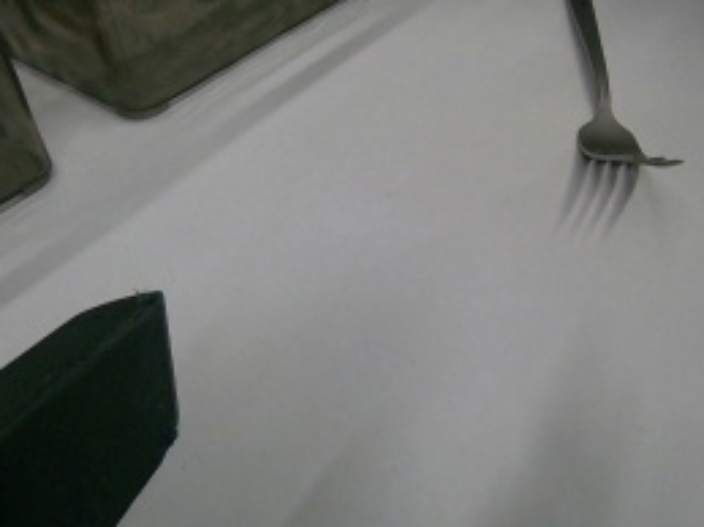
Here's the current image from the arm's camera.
If you measured straight from the surface at (368, 452) to the surface at (593, 359) with a ruler, what would you get? Use centimetres.
Answer:
approx 6.5 cm
distance from camera to the surface at (593, 359)? Use centimetres.
Answer:
It's 15.1 cm away.
For the surface at (574, 240) and the surface at (409, 384), whose distance to the camera is larger?
Answer:
The surface at (574, 240) is more distant.
Distance of the surface at (368, 452) from the lens? Use centimetres.
Answer:
Roughly 13.4 cm.
Tell me the distance from the viewpoint to the surface at (308, 194). Use centimetres.
Answer:
Depth: 19.2 cm.
